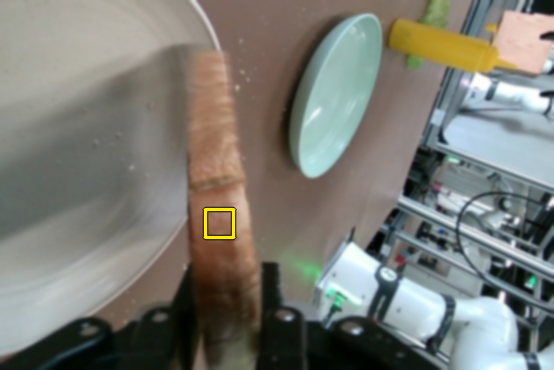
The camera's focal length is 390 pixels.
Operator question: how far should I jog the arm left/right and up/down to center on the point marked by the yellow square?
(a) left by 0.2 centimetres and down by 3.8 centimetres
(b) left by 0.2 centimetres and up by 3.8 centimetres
(b)
